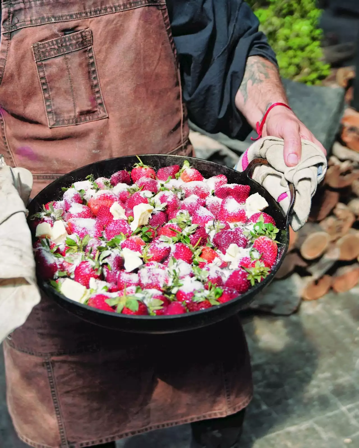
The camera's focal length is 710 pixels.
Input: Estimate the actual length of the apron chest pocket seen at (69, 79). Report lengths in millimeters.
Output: About 146 millimeters.
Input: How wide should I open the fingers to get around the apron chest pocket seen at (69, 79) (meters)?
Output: Best guess: 0.096 meters.
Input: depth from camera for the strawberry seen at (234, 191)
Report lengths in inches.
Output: 42.4 inches or so.
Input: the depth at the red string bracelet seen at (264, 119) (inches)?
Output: 46.9 inches or so.
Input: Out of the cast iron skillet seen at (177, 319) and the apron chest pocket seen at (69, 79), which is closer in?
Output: The cast iron skillet is closest.
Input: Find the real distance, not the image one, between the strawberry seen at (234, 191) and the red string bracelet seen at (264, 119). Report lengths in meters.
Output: 0.180 meters
